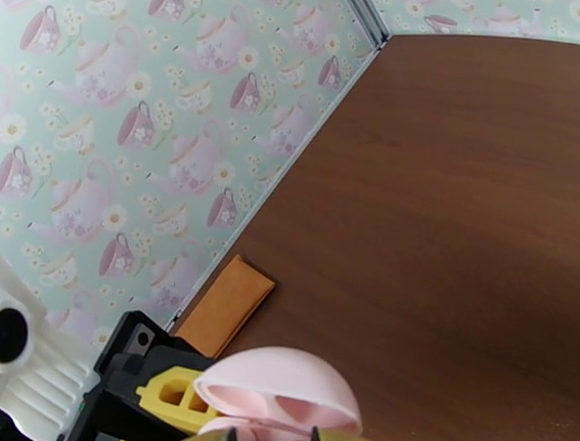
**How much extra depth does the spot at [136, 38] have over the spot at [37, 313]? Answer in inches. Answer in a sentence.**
My estimate is 15.7 in.

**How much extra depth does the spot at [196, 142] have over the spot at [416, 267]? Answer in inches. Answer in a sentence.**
My estimate is 7.7 in.

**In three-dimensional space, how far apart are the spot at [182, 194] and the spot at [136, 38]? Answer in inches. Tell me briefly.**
Best guess: 9.7 in.

